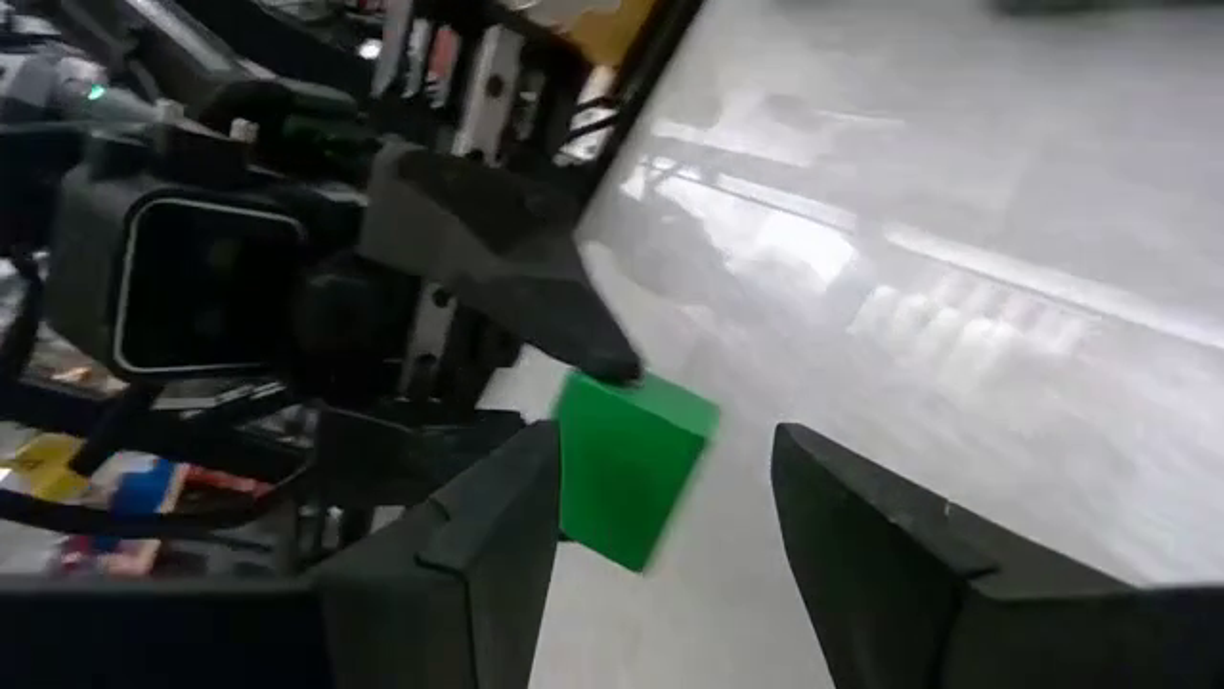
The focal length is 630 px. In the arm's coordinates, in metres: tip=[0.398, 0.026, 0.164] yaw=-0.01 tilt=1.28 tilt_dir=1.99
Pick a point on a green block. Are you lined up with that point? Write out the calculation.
Green block: pixel (635, 429)
Spot straight below the gripper: (1107, 619)
Offset right in the picture ≈ -0.012 m
Offset up in the picture ≈ 0.012 m
Picture right, in the arm's axes = (cos(yaw), sin(yaw)) = (cos(-0.01), sin(-0.01)) = (1.000, -0.010)
Picture up, in the arm's axes = (-sin(yaw), cos(yaw)) = (0.010, 1.000)
Move = offset right × picture right + offset up × picture up = -0.012 × (1.000, -0.010) + 0.012 × (0.010, 1.000) = (-0.012, 0.012) m
New position = tip + move = (0.398, 0.026) + (-0.012, 0.012) = (0.386, 0.038) m
Length of the move = √((-0.012)² + 0.012²) = 0.017 m
Lined up (within 0.02 m)? 0.017 < 0.02, so yes
